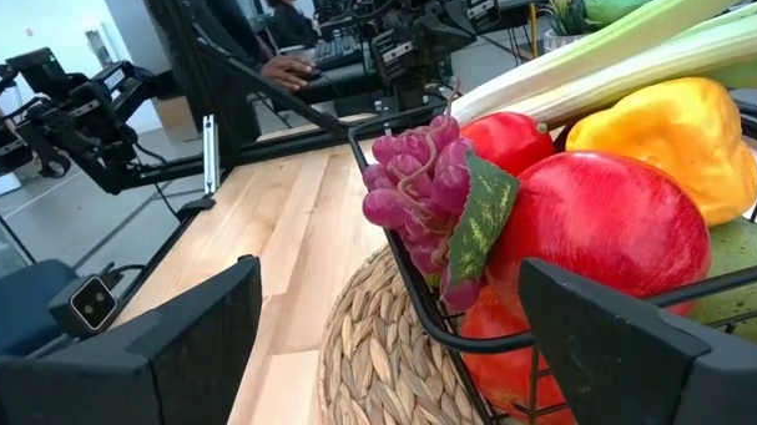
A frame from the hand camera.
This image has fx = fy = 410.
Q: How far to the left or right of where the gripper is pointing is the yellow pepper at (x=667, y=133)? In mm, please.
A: 129 mm right
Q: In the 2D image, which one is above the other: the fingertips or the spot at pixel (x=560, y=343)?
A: the fingertips
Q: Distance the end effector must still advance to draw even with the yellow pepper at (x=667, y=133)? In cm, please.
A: around 8.6 cm
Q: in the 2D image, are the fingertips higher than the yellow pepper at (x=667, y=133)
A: no
